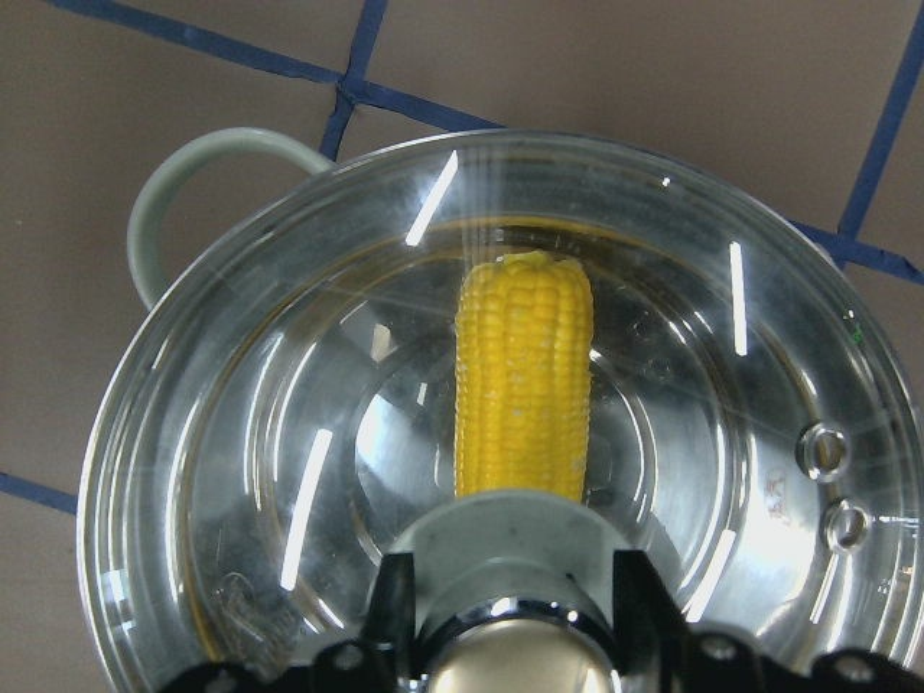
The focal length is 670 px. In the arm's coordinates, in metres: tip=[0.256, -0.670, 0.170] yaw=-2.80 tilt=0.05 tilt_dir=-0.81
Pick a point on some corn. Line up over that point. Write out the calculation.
Corn: pixel (524, 321)
Spot straight below the gripper: (514, 588)
Gap right in the picture ≈ 0.008 m
Gap up in the picture ≈ 0.062 m
Picture right, in the arm's axes = (cos(yaw), sin(yaw)) = (cos(-2.80), sin(-2.80)) = (-0.942, -0.335)
Picture up, in the arm's axes = (-sin(yaw), cos(yaw)) = (0.335, -0.942)
Move = gap right · picture right + gap up · picture up = 0.008 · (-0.942, -0.335) + 0.062 · (0.335, -0.942) = (0.013, -0.061) m
Target = tip + move = (0.256, -0.670) + (0.013, -0.061) = (0.269, -0.731) m
Distance to move = √(0.013² + (-0.061)²) = 0.062 m
Lined up before the move (within 0.02 m)? 0.062 ≥ 0.02, so no
